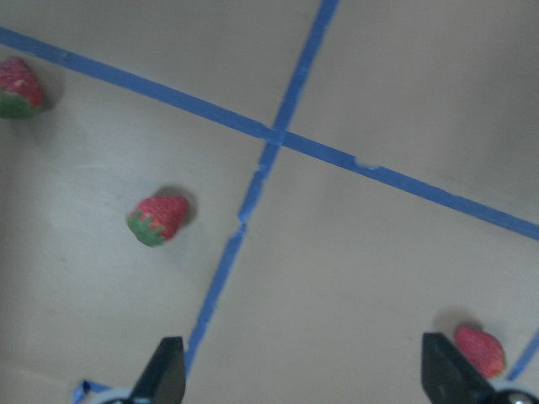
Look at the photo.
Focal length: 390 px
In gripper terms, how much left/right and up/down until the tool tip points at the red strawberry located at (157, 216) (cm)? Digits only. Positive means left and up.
[+8.2, +4.1]
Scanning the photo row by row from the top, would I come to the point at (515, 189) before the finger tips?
yes
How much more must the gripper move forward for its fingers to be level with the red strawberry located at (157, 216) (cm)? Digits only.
8.3
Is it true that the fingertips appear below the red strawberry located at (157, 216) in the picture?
yes
